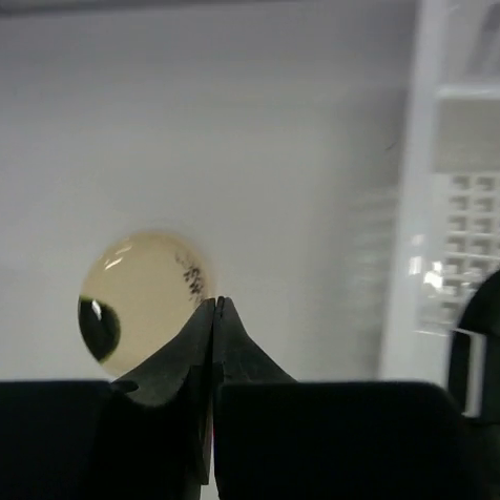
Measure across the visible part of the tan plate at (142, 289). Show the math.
Real span ≈ 15.1 cm
Edge pixels: (85, 341), (192, 247)
Apparent span = √((192 − 85)² + (341 − 247)²) = 142 px
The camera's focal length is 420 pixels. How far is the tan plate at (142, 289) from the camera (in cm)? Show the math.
Distance from the camera = focal length × real span / apparent span = 420 × 15.1 / 142 = 44.7 cm
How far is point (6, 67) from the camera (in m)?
0.60
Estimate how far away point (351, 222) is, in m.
0.40
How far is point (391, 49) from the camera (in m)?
0.43
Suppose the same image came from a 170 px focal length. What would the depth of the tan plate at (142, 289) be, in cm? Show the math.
Distance from the camera = focal length × real span / apparent span = 170 × 15.1 / 142 = 18.1 cm
